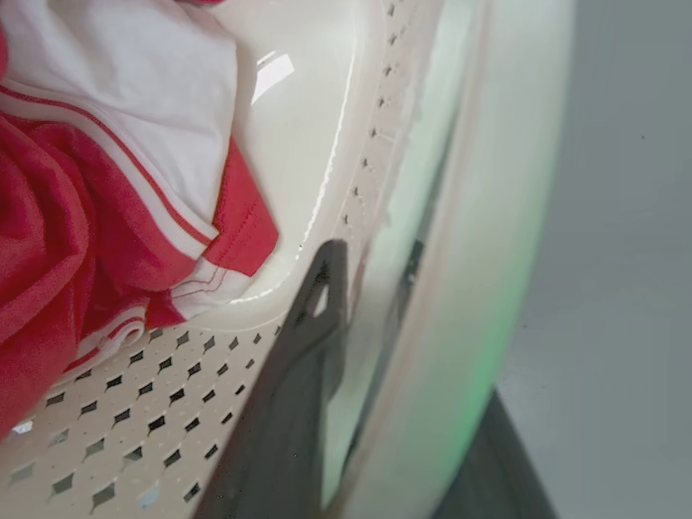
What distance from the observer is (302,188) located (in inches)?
9.79

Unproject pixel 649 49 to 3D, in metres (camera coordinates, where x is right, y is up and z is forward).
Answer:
(0.220, 0.153, 0.334)

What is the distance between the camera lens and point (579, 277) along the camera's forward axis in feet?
1.145

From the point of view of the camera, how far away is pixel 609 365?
1.150 feet

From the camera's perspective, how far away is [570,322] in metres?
0.346

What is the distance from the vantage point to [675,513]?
33.6cm

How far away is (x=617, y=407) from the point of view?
350mm

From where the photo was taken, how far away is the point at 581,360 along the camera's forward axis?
0.346 metres

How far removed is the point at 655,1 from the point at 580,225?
0.173 m

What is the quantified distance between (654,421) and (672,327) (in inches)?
2.70

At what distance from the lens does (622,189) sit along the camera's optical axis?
341 mm

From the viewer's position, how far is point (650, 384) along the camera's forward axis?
35.0 cm

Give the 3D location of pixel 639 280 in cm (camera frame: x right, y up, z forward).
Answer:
(21.3, -1.5, 34.7)

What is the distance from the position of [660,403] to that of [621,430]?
0.035 meters

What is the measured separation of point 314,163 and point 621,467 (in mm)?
308

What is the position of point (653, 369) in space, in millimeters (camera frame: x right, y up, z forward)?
(224, -80, 350)
